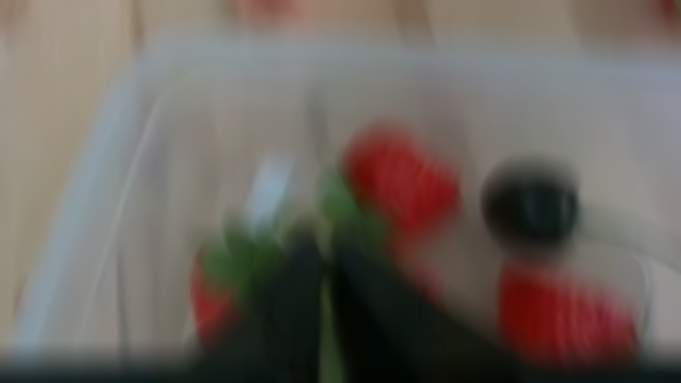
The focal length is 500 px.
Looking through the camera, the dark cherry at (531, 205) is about 14 cm away.
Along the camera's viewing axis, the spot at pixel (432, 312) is 7 cm out.
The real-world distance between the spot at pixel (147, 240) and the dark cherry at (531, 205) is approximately 13 cm.
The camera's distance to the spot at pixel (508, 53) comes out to 12 cm.
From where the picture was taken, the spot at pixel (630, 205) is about 14 cm away.
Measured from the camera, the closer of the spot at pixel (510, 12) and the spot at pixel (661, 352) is the spot at pixel (661, 352).
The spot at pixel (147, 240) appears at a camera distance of 18 cm.
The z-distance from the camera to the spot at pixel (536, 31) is 18 cm.
